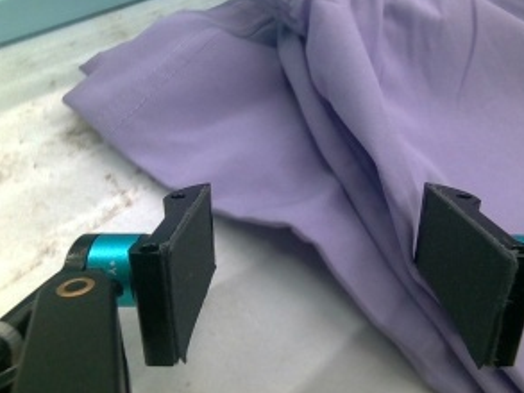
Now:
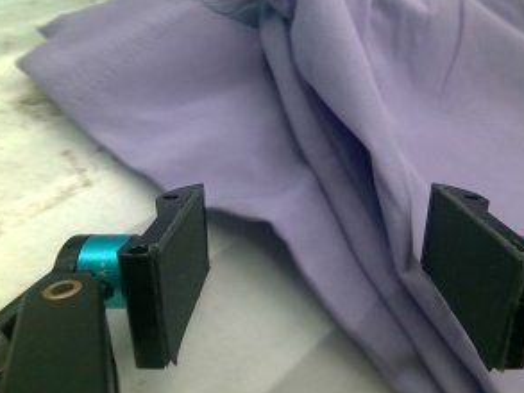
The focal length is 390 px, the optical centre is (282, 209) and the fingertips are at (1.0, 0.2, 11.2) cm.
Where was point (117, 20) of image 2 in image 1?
[147, 52]
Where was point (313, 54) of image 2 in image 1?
[325, 71]
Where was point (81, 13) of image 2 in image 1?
[115, 49]
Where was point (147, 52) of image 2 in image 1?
[176, 79]
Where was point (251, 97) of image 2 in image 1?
[274, 112]
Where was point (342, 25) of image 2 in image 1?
[350, 43]
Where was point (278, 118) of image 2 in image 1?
[300, 131]
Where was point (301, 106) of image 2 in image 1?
[320, 118]
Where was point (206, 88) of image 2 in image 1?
[232, 107]
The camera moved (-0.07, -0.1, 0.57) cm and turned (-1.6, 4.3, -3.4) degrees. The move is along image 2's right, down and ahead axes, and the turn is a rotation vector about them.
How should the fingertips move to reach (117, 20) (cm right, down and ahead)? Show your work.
Same point in image 1: (147, 52)
Lens distortion: small
With the camera's turn undone = (147, 52) rotated by (1.6, -4.3, 3.4) degrees = (122, 25)
Shift in x = 122 - 117 = 5 px, too small to triangulate
Depth ≈ 12.2 cm
Right of the camera = (x - centre x) × depth / focal length = (117 - 282) × 12.2 / 390 = -5.2 cm
Down from the camera = (y - centre y) × depth / focal length = (20 - 209) × 12.2 / 390 = -5.9 cm
Offset = (right, down, depth) - fingertips = (-5.2, -5.9, 12.2) - (1.0, 0.2, 11.2) = (-6.2, -6.1, 1.0) cm
Between the fingers? no
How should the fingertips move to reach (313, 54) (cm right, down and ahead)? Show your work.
Same point in image 1: (325, 71)
Lens distortion: small
With the camera's turn undone = (325, 71) rotated by (1.6, -4.3, 3.4) degrees = (304, 61)
Shift in x = 304 - 313 = -9 px, too small to triangulate
Depth ≈ 10.3 cm
Right of the camera = (x - centre x) × depth / focal length = (313 - 282) × 10.3 / 390 = 0.8 cm
Down from the camera = (y - centre y) × depth / focal length = (54 - 209) × 10.3 / 390 = -4.1 cm
Offset = (right, down, depth) - fingertips = (0.8, -4.1, 10.3) - (1.0, 0.2, 11.2) = (-0.2, -4.3, -0.9) cm
Between the fingers? no
